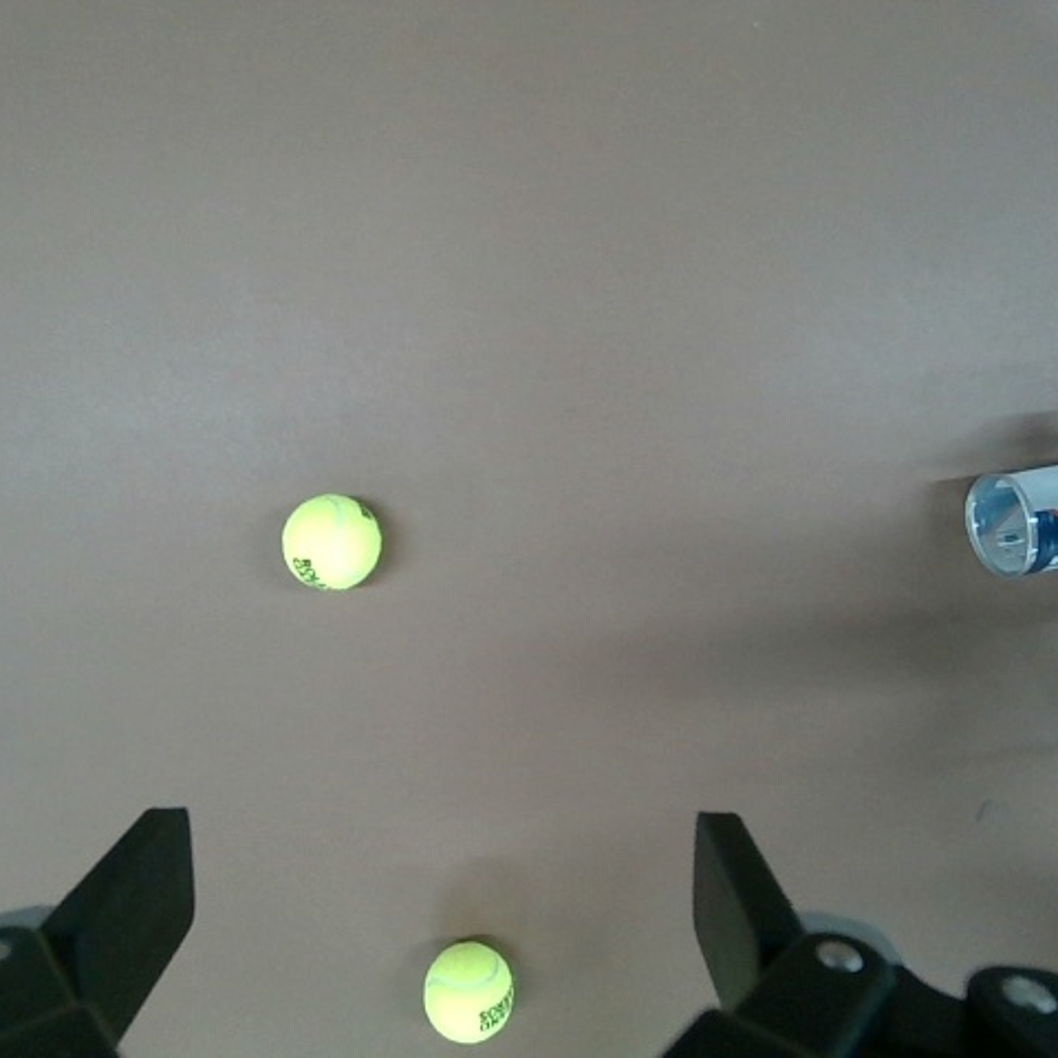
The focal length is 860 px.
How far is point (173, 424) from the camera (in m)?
0.632
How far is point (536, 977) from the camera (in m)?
0.680
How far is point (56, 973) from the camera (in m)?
0.102
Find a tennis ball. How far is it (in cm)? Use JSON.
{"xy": [468, 979], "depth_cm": 62.7}
